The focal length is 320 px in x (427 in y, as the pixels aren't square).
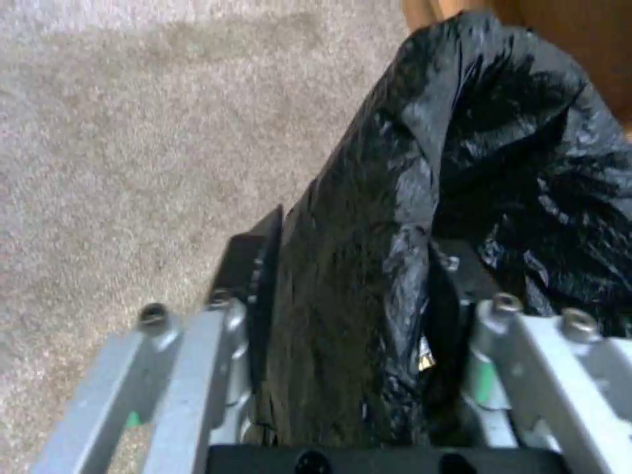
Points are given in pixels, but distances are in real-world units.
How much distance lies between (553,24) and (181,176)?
2.445ft

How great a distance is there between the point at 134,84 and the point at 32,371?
0.219m

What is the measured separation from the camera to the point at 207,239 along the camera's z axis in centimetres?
34.4

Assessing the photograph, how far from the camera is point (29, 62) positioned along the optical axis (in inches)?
11.45

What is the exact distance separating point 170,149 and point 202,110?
53 millimetres

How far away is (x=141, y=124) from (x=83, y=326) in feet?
0.512

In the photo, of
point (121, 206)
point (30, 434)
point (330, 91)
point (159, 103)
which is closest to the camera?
point (30, 434)

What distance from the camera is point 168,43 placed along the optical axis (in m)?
0.361

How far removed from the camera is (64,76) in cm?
30.3

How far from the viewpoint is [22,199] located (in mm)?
272

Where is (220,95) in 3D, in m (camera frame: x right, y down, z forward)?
(-0.113, -0.126, 0.382)

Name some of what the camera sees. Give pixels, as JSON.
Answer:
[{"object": "bin", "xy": [501, 151]}]

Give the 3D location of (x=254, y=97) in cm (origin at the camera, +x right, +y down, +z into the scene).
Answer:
(-7.6, -13.1, 40.5)

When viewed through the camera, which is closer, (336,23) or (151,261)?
(151,261)

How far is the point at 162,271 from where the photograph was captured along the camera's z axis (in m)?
0.317

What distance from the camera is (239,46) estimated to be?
407 mm

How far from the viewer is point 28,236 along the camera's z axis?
0.886 ft

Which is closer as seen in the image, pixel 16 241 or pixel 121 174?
pixel 16 241
